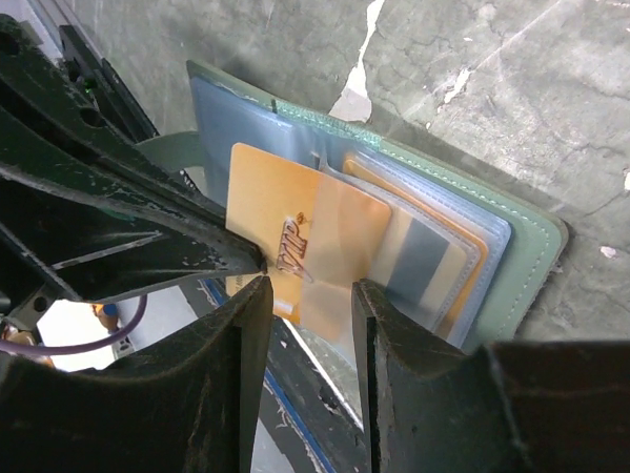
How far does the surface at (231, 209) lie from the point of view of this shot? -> Somewhere near 0.151 metres.
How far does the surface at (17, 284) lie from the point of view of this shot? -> Somewhere near 0.164 metres.
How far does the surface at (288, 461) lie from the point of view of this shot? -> Somewhere near 0.288 metres.
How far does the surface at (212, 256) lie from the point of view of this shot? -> Somewhere near 0.158 metres.
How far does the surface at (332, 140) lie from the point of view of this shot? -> Somewhere near 0.140 metres.
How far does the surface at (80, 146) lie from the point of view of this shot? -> Somewhere near 0.147 metres.
